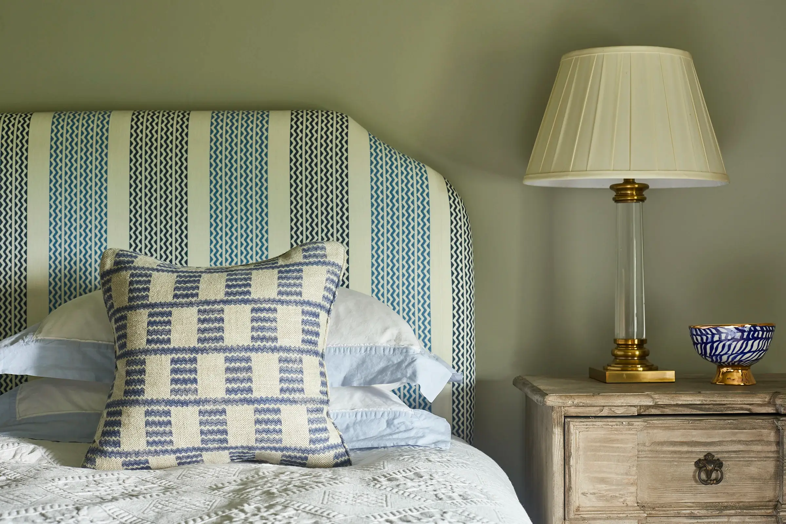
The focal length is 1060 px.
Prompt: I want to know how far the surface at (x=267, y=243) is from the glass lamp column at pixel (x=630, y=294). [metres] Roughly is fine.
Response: Approximately 0.8 m.

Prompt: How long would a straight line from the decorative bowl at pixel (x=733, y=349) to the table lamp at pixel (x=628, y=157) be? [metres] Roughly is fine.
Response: Approximately 0.4 m.

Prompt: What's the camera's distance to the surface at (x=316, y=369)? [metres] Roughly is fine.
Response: Approximately 1.8 m.

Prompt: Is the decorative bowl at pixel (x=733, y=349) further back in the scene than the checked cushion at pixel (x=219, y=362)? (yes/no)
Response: Yes.

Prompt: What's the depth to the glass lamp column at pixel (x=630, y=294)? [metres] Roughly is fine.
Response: Approximately 2.1 m.

